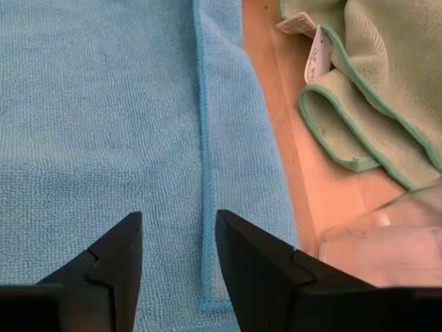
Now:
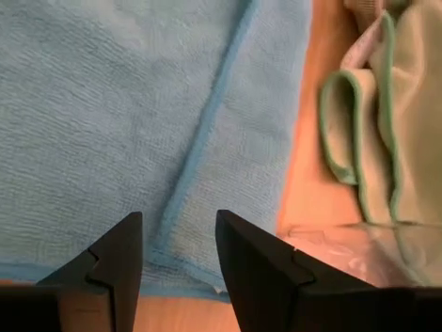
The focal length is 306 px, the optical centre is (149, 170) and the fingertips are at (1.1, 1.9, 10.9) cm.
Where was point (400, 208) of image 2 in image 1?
out of view
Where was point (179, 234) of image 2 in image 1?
[217, 281]
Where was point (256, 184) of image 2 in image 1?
[264, 218]
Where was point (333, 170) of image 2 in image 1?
[345, 166]
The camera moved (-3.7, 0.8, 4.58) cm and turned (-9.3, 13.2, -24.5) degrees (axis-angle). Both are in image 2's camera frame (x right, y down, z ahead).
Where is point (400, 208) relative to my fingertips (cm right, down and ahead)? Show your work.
Same point in image 1: out of view, so can't triangulate
Depth by eye: about 24.3 cm
Right of the camera: about 20.2 cm
Down from the camera: about 3.0 cm
From the fingertips = (right, down, depth) - fingertips = (20.2, 3.0, 24.3) - (1.1, 1.9, 10.9) = (19.1, 1.1, 13.4) cm
If I closed now, would that point be between the fingertips? no
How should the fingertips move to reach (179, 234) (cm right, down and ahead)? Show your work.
Same point in image 1: (217, 281)
Lens distortion: small
Corrected for the turn = (217, 281) rotated by (9.3, -13.2, 24.5) degrees = (107, 231)
Parallax in x = 107 - 179 = -72 px
Pixels from centre = 107 - 149 = -42 px
Depth = (focal length * move right - pixels from centre * move ahead) / parallax = (306 * (-3.7) - (-42) * 4.58) / (-72) = (-1132.2 - (-192.36)) / (-72) = -939.84 / (-72) = 13.1 cm
Right of the camera = (x - centre x) * depth / focal length = (179 - 149) * 13.1 / 306 = 1.3 cm
Down from the camera = (y - centre y) * depth / focal length = (234 - 170) * 13.1 / 306 = 2.7 cm
From the fingertips = (right, down, depth) - fingertips = (1.3, 2.7, 13.1) - (1.1, 1.9, 10.9) = (0.2, 0.8, 2.2) cm
If I closed now, would that point be between the fingertips? no
